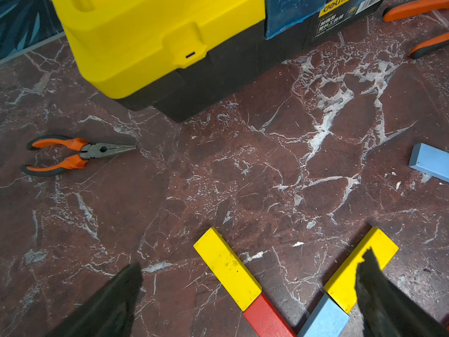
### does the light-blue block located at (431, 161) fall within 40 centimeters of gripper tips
Yep

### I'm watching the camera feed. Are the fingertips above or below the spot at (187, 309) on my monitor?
Above

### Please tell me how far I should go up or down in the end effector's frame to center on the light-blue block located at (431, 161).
4.5 centimeters down

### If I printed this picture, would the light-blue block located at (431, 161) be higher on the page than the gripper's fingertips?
Yep

